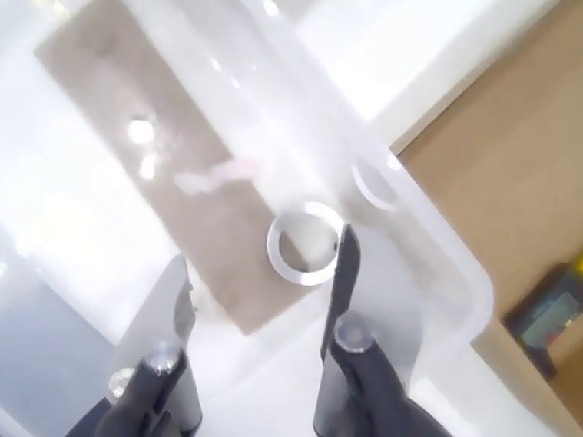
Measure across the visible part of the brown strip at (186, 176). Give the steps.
Real span ≈ 21.7 cm
Edge pixels: (72, 18), (284, 310)
Apparent span = √((284 − 72)² + (310 − 18)²) = 361 px
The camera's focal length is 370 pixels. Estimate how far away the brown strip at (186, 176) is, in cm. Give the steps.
Depth = focal length × real span / apparent span = 370 × 21.7 / 361 = 22.2 cm
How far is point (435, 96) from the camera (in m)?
0.221
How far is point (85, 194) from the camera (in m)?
0.228
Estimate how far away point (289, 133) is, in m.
0.224
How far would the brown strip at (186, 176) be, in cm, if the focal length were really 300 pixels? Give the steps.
Depth = focal length × real span / apparent span = 300 × 21.7 / 361 = 18.0 cm
